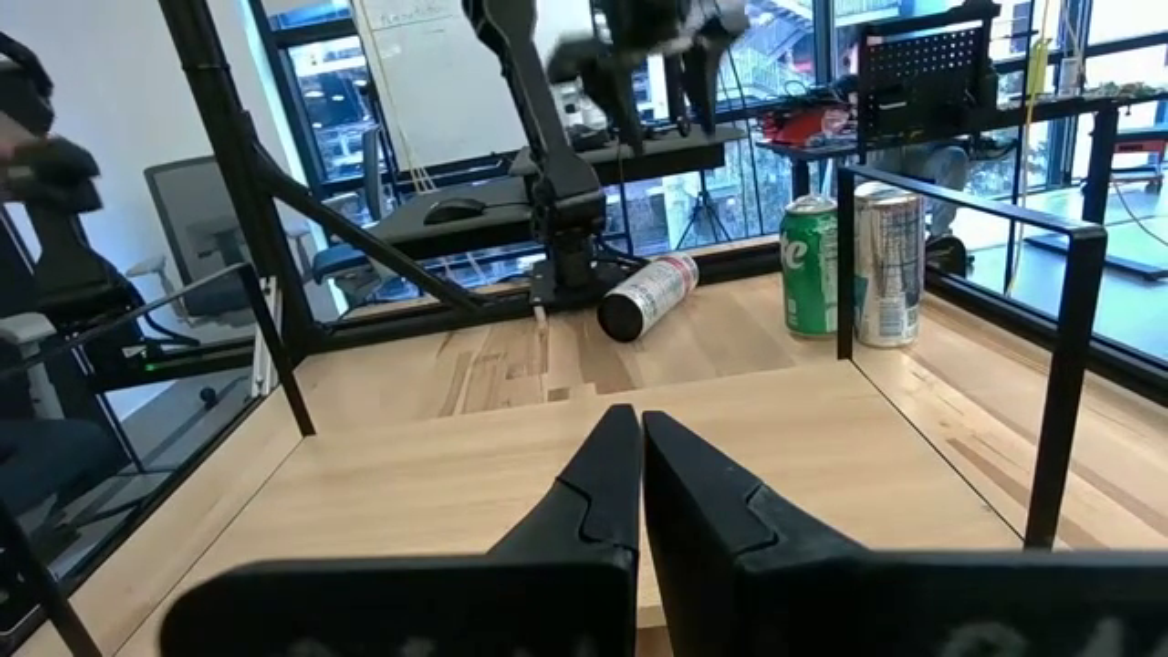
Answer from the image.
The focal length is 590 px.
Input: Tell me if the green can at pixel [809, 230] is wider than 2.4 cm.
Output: yes
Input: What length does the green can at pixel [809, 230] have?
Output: around 13.0 cm
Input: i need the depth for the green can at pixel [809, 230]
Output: around 52.2 cm
